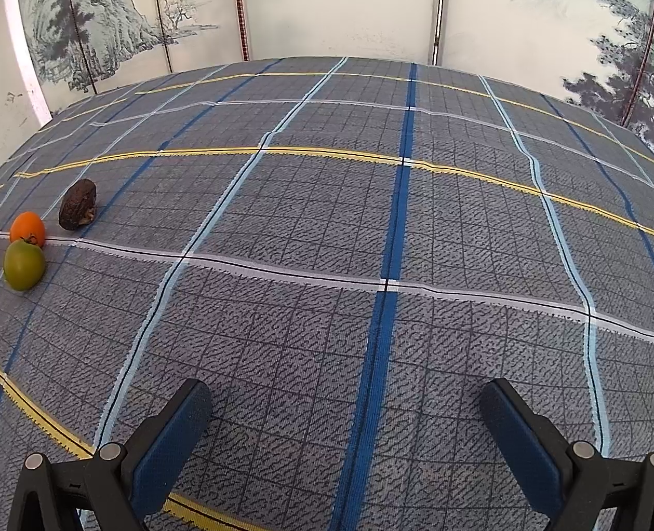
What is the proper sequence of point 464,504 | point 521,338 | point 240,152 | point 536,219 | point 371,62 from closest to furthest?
point 464,504, point 521,338, point 536,219, point 240,152, point 371,62

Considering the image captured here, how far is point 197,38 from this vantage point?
779mm

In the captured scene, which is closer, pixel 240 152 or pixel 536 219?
pixel 536 219

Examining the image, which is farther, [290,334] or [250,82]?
[250,82]

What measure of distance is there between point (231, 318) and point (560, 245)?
0.605ft

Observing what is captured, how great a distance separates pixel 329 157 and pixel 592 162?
10.47 inches

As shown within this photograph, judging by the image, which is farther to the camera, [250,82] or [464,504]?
[250,82]

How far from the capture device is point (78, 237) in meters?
0.181

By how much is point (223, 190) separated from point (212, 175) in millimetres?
25

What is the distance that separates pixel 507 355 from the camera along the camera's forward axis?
114mm

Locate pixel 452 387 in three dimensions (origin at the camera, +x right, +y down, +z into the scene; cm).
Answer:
(4.7, 4.6, 10.8)

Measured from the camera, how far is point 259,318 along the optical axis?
0.435 feet

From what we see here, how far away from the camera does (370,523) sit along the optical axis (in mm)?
78

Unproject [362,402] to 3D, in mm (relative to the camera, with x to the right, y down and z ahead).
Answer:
(13, 49, 107)

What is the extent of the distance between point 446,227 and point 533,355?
3.24 inches

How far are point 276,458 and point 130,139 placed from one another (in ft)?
1.119

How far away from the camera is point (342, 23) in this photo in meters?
0.619

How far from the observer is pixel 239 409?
0.107m

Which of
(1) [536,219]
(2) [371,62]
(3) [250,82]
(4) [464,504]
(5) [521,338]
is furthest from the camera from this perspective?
(2) [371,62]

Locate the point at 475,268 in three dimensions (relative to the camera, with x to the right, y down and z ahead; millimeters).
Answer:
(72, 0, 145)

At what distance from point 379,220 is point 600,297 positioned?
134 millimetres

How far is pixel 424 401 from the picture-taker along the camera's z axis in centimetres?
10.5

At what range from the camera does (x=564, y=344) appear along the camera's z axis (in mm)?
113
